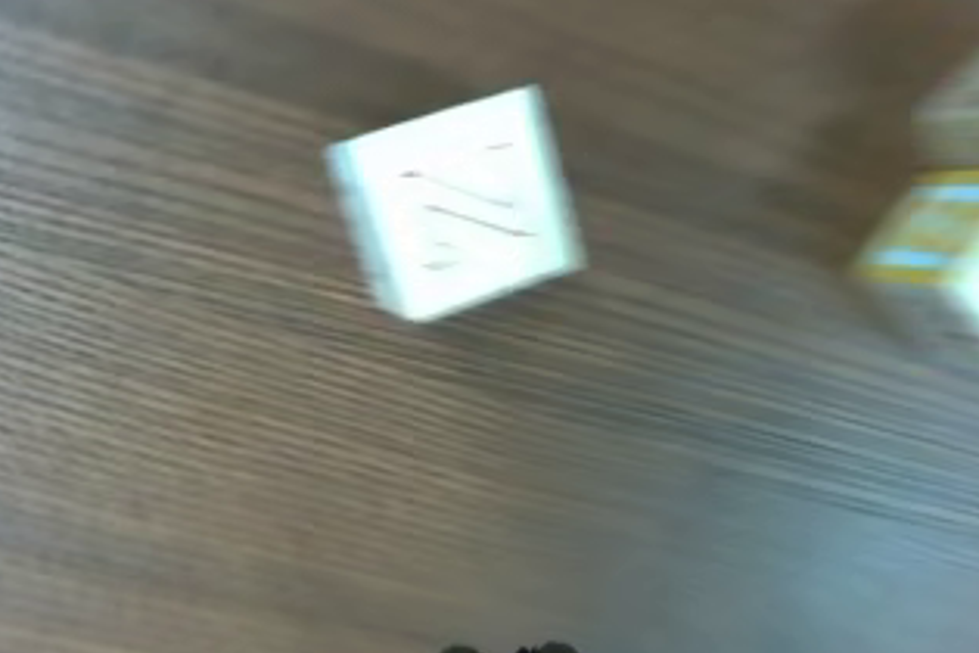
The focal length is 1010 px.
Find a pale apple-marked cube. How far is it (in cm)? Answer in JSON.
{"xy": [455, 188], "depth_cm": 16.5}
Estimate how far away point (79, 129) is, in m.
0.174
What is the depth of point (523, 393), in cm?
20.6
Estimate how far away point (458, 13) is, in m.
0.192
